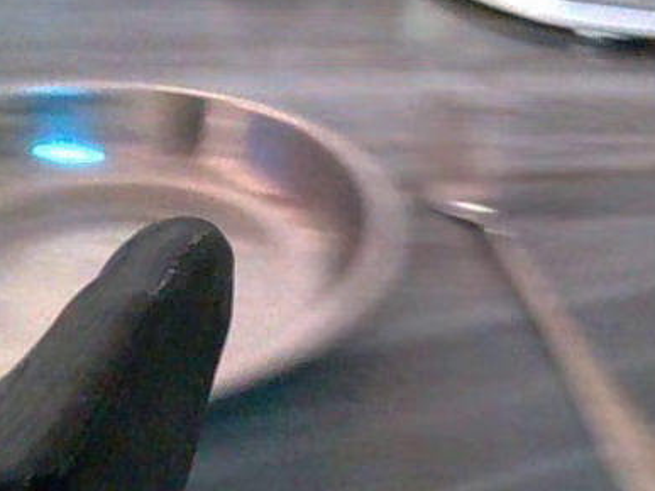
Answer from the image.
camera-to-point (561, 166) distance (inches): 12.0
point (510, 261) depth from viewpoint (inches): 9.2
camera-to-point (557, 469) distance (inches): 6.4
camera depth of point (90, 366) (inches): 2.6
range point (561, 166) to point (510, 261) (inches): 3.7
